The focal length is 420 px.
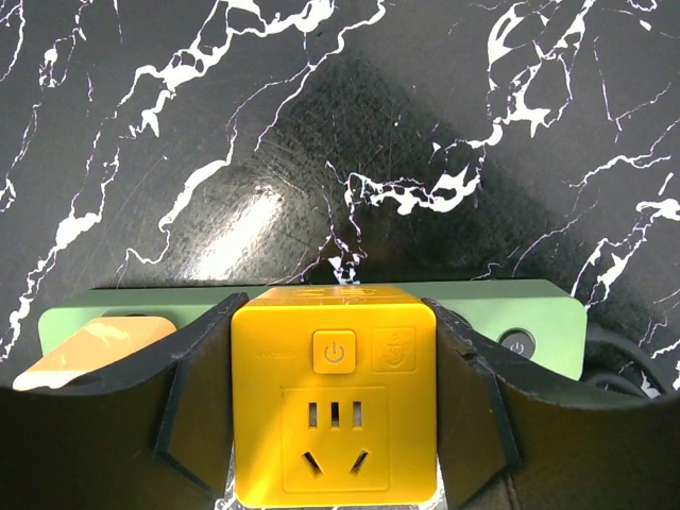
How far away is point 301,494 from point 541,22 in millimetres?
218

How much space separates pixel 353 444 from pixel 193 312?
10.7 centimetres

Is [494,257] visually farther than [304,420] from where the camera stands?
Yes

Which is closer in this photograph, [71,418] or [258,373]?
[71,418]

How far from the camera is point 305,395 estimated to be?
0.115 metres

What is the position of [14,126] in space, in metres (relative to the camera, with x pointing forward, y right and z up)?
(0.207, -0.165, 0.067)

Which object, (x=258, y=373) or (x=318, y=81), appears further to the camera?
(x=318, y=81)

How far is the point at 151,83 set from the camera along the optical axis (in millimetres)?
202

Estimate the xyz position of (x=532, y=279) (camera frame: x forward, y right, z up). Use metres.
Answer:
(0.205, 0.095, -0.010)

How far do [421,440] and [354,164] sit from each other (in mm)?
168

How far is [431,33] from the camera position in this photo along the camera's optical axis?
0.193m

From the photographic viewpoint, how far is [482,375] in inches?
3.07

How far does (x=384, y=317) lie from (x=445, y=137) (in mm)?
118

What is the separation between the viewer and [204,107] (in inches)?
7.96

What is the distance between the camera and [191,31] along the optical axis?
0.197 meters

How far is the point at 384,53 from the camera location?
7.70 inches

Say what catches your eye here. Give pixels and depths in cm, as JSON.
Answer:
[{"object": "orange adapter", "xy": [97, 352], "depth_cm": 15.6}, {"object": "green power strip", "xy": [510, 319], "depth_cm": 18.1}, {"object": "yellow cube plug", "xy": [334, 394], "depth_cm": 11.5}]

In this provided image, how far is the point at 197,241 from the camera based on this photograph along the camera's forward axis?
212 millimetres
